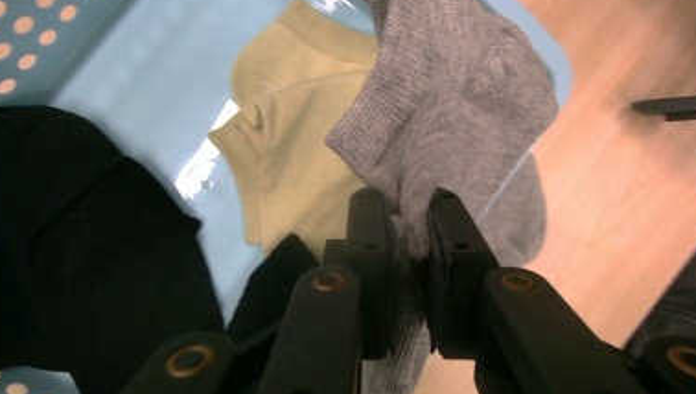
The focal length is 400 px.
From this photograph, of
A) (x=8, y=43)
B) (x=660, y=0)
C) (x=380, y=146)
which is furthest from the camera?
(x=660, y=0)

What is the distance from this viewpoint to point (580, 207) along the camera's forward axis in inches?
10.44

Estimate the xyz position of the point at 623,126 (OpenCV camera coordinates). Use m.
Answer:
(0.188, -0.049, 0.264)

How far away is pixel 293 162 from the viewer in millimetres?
219

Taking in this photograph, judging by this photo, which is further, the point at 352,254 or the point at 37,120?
the point at 37,120

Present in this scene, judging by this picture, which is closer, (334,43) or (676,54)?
(334,43)

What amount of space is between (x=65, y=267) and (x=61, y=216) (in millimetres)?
27

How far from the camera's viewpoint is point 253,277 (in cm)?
23.3

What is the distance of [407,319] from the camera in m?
0.094

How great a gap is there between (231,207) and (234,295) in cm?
5.2

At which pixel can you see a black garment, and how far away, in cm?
(74,240), 20.4 cm

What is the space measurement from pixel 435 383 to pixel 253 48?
23.7cm

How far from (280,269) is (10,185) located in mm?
139

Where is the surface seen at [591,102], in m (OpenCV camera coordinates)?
(0.163, -0.064, 0.259)

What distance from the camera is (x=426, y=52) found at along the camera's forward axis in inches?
3.85

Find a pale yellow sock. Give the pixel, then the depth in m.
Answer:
(290, 129), 0.211 m

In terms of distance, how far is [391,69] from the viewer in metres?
0.099

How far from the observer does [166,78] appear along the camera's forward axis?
221 millimetres

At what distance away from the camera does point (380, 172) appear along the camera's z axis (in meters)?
0.112

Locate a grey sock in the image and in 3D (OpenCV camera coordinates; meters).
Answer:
(452, 102), at (0.027, -0.025, 0.104)
